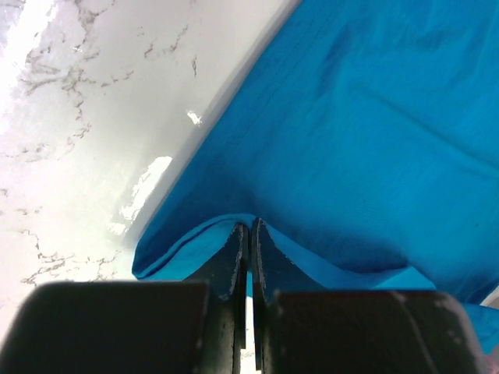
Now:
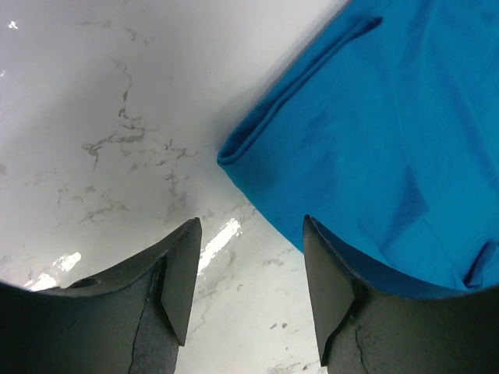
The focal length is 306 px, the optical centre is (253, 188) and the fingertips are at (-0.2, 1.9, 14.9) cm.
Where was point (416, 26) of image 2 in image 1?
[323, 92]
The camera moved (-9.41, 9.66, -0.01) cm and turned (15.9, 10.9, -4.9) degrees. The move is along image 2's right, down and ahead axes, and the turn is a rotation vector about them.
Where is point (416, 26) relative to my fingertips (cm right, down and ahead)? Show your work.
In image 1: (323, 92)
Lens distortion: small
Corrected for the turn = (323, 92) rotated by (-15.9, -10.9, 4.9) degrees = (265, 185)
Shift in y = 185 − 26 = 159 px
Pixels from centre = 185 − 188 = -3 px
Depth = (focal length × move down − pixels from centre × move ahead) ÷ shift = (306 × 9.66 − (-3) × (-0.01)) ÷ 159 = (2955.96 − 0.03) ÷ 159 = 2955.93 ÷ 159 = 18.6 cm
Right of the camera ≈ 10.1 cm
Down from the camera ≈ -10.0 cm
Offset = (right, down, depth) − fingertips = (10.1, -10.0, 18.6) − (-0.2, 1.9, 14.9) = (10.3, -11.9, 3.7) cm
If I closed now, would that point be between the fingertips? no
